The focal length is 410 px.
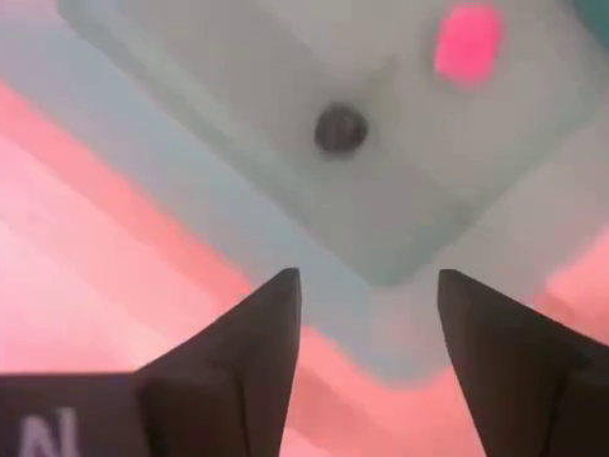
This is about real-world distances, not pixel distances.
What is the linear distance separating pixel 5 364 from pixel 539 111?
1.188 ft

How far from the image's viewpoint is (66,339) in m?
0.28

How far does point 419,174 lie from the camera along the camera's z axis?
0.716 feet

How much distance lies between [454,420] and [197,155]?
23.9 centimetres

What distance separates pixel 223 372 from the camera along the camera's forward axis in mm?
60

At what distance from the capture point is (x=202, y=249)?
0.24 m

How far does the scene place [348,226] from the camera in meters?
0.23

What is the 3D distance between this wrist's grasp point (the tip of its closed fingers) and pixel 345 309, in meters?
0.15

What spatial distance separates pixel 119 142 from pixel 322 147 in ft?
0.36

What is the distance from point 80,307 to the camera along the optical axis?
0.27 m

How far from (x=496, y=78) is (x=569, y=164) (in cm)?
6.1

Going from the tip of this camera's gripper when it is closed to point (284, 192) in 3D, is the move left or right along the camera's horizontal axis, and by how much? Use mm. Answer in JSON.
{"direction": "left", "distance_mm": 29}

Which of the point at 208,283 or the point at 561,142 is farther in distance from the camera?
the point at 208,283

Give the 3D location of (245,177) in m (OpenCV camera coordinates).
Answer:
(-0.032, -0.028, 0.228)

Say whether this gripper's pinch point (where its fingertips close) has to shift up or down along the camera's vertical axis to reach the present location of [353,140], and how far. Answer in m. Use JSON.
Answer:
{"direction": "up", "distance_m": 0.063}

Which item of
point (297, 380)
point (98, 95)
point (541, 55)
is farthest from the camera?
point (297, 380)

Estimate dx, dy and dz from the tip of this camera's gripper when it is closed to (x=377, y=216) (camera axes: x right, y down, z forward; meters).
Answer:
(0.023, -0.025, 0.120)

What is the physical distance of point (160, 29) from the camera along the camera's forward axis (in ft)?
0.68

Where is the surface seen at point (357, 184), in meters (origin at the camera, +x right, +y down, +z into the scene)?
(0.029, -0.024, 0.223)

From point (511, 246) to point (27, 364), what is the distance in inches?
12.53

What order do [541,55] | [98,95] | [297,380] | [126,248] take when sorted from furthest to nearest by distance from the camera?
[297,380], [126,248], [98,95], [541,55]

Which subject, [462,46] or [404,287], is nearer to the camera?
[462,46]

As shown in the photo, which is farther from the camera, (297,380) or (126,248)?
(297,380)

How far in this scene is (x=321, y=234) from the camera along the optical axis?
235mm

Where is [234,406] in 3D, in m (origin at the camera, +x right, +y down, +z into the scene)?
(-0.011, 0.027, 0.063)

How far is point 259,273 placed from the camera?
0.25 meters

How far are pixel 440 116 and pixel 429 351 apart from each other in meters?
0.14
